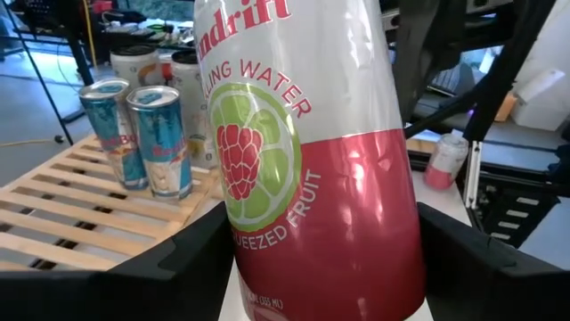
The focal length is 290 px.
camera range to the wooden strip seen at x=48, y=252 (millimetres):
291
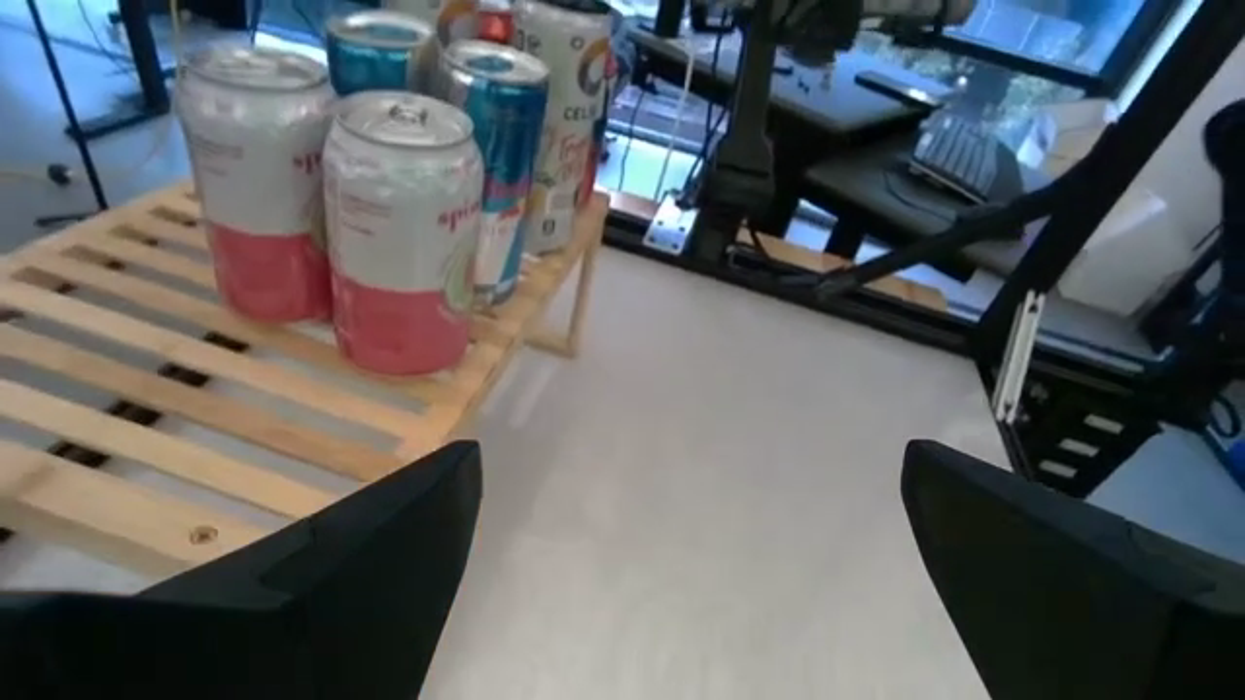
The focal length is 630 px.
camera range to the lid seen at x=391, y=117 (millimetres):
251
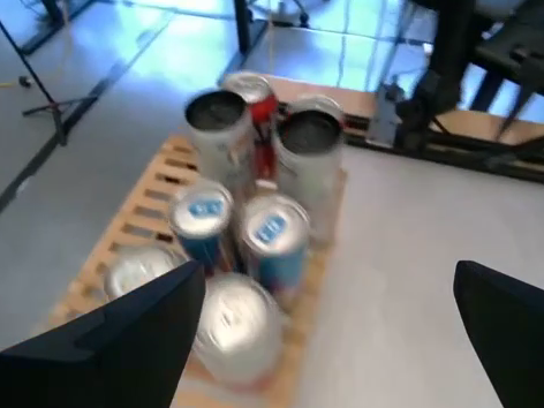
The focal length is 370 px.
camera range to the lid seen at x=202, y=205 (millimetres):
285
